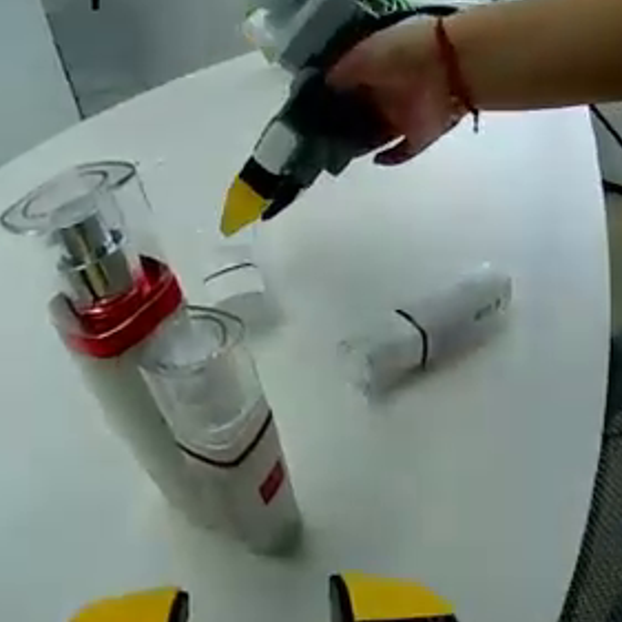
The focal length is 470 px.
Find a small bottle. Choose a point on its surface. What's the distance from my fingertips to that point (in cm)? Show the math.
Where the fingertips would meet: pixel (237, 546), depth ≈ 12.4 cm
Small bottle: pixel (198, 366), depth ≈ 12.7 cm
Forward = object depth - fingertip depth = 12.7 - 12.4 = 0.3 cm
Right of the fingertips ≈ -1.1 cm
Down from the fingertips ≈ -5.0 cm
Distance = sqrt(forward^2 + right^2 + down^2) = sqrt(0.3^2 + (-1.1)^2 + (-5.0)^2) = 5.1 cm
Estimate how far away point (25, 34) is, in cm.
219.2
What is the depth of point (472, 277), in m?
0.273
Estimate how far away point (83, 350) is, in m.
0.141
